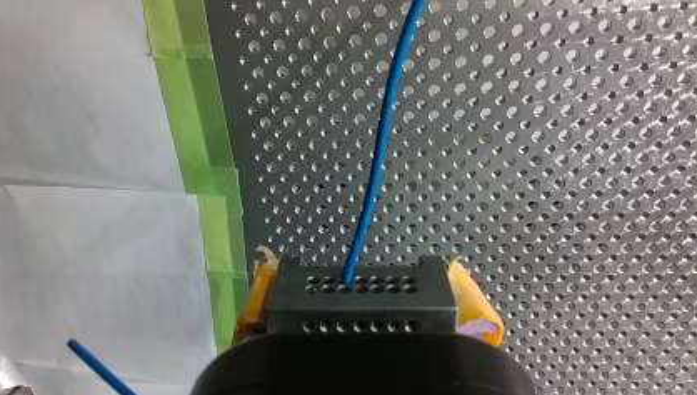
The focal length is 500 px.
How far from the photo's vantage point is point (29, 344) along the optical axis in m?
0.587

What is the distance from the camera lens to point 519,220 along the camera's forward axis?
43.0cm

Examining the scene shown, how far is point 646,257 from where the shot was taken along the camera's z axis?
428 mm

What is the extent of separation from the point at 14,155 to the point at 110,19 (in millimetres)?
177

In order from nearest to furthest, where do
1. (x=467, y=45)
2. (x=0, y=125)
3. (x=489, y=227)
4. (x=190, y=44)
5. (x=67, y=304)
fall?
1. (x=467, y=45)
2. (x=190, y=44)
3. (x=489, y=227)
4. (x=0, y=125)
5. (x=67, y=304)

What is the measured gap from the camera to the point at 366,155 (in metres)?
0.423

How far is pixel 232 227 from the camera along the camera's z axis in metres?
0.467

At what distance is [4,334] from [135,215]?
26.9 centimetres

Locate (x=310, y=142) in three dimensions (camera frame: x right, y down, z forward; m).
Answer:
(-0.032, -0.047, 0.427)

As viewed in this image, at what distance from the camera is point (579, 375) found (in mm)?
484

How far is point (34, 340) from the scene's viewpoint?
1.916 feet

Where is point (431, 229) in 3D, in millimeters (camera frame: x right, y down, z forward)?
(74, 28, 446)

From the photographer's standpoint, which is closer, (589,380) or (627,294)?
(627,294)

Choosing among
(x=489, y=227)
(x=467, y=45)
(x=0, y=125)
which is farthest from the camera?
(x=0, y=125)

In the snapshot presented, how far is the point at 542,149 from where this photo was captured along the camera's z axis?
40.3cm

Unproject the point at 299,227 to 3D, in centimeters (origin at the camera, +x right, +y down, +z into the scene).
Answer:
(-4.5, 2.8, 45.9)

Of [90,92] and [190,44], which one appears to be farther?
[90,92]

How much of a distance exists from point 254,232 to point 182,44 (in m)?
0.172

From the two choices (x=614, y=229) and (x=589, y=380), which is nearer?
(x=614, y=229)

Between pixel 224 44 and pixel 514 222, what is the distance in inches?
11.06

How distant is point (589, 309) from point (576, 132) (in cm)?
16.9

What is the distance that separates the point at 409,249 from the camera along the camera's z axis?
456 millimetres

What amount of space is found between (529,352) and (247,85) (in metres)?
0.359
